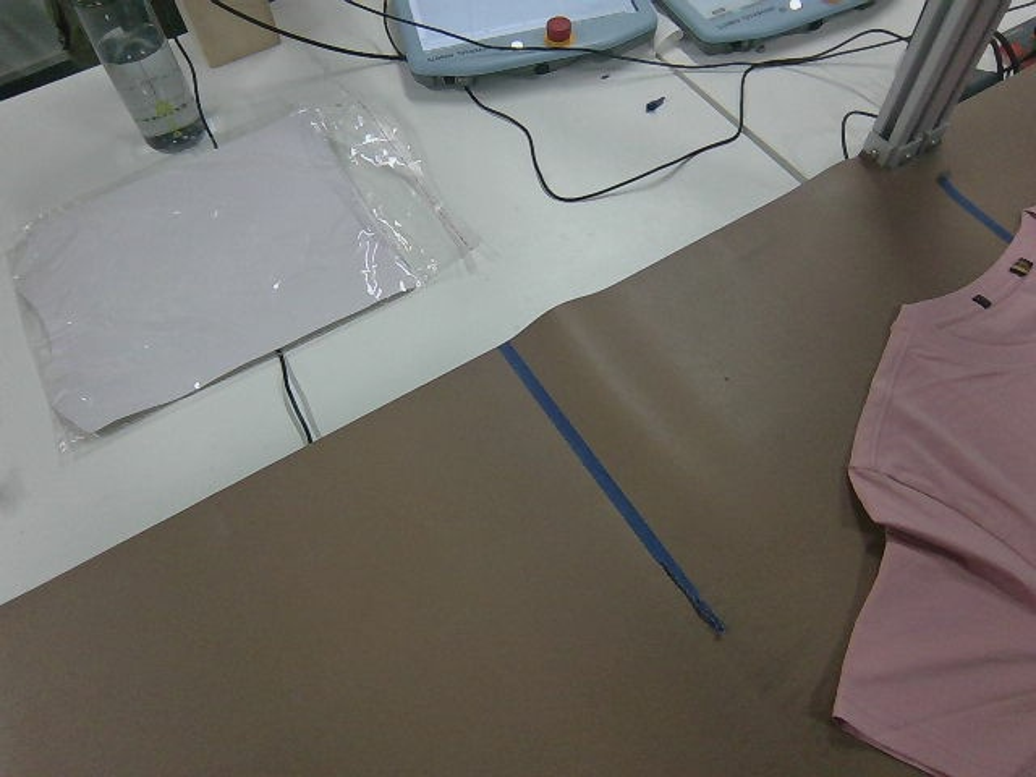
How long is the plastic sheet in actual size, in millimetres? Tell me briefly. Maybe 422mm.
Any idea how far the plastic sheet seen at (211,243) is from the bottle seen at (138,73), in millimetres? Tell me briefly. Roughly 193mm in a straight line.
